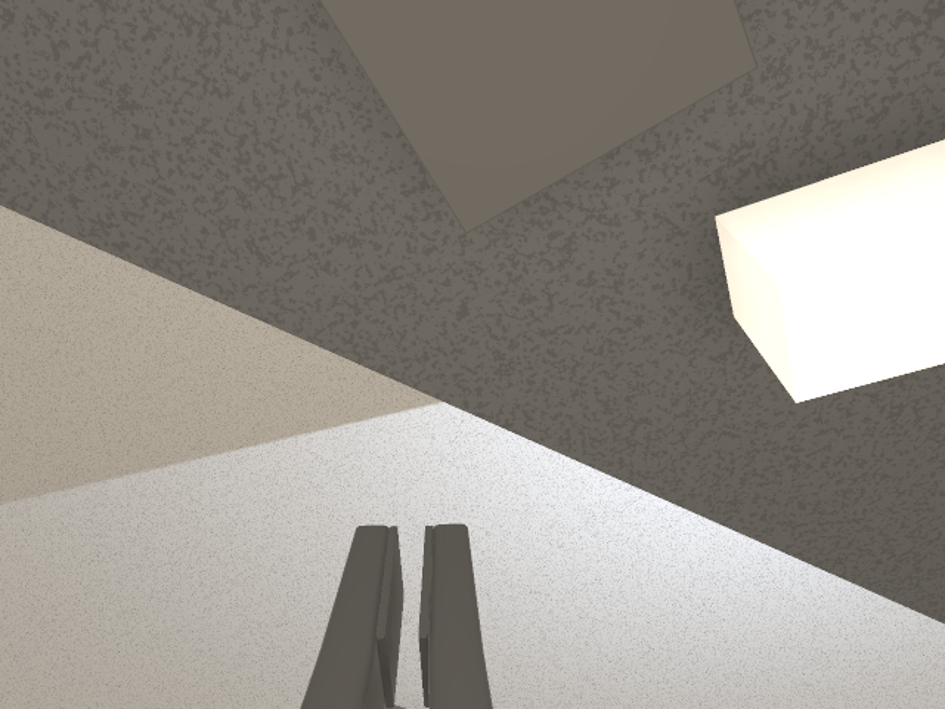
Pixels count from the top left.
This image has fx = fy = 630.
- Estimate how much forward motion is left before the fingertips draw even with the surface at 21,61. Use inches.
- 8.6 inches
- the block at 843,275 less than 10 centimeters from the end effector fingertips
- no
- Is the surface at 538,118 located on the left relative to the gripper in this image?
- no
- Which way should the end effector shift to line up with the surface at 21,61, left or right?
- left
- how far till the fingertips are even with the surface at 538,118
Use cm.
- 15.0 centimeters
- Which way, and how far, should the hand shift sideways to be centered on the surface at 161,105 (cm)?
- left: 12.3 centimeters
